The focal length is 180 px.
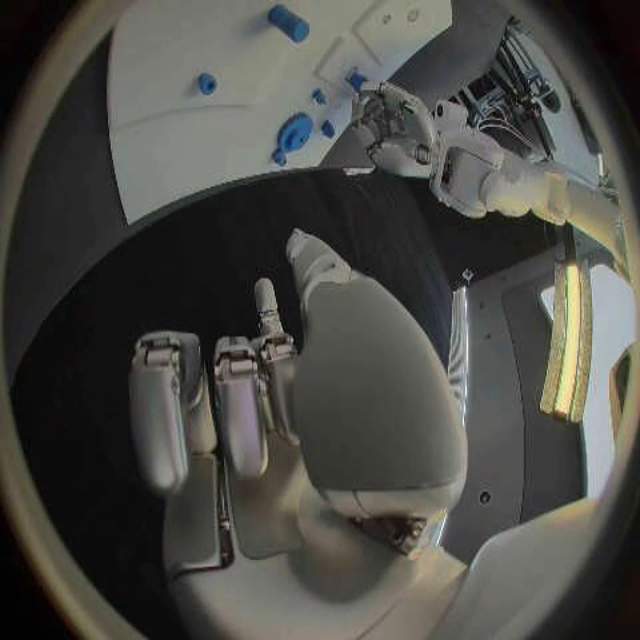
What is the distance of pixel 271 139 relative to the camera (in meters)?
0.208

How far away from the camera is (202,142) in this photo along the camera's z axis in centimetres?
13.7

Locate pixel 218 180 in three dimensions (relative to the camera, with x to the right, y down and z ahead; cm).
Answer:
(-13.8, -15.8, 20.6)

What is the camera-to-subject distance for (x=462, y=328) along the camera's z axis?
5.323 ft

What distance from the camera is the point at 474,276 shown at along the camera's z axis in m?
1.965

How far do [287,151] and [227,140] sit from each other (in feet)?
0.341

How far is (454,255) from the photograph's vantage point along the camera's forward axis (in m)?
2.059

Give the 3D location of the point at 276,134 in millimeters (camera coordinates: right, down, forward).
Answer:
(-55, -215, 205)

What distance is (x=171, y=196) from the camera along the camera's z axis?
16.1cm

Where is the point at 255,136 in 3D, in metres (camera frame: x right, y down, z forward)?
(-0.079, -0.194, 0.185)

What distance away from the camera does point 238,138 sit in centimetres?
16.8

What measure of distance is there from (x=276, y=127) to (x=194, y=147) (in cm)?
11.8

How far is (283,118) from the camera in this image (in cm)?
18.5

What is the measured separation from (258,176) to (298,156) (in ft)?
0.287

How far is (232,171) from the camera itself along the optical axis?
0.695 ft
